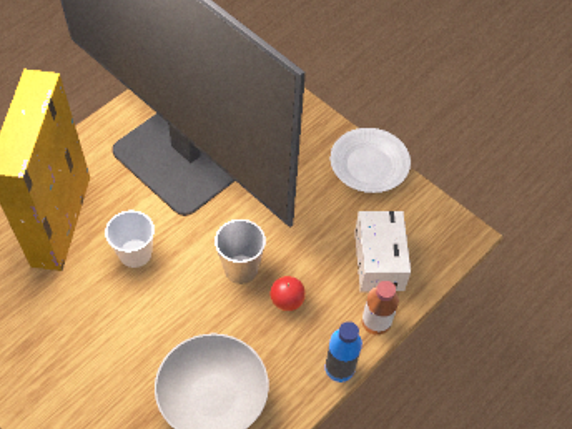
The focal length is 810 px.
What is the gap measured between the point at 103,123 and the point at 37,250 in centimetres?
33.8

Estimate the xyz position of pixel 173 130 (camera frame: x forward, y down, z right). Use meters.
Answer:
(1.501, -0.153, -0.205)

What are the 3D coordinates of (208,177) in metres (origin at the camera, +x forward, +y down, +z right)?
(1.521, -0.069, -0.144)

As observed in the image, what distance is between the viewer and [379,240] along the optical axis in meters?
1.390

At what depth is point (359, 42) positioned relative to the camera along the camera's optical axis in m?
2.765

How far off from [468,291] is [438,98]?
0.696 m

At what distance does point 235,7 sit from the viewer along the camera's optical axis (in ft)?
9.300

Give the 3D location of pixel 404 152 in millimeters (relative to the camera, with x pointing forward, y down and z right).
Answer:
(1556, -117, 224)

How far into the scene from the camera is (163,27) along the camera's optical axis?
1259 millimetres

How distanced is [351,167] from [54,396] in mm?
680

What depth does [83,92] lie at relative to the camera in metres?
2.607

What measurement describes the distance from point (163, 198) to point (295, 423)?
1.582ft

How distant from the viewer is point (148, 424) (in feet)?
4.152

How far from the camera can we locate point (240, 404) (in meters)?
1.284

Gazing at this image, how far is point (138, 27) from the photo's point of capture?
4.343 feet

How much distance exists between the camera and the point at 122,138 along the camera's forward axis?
1.563 meters
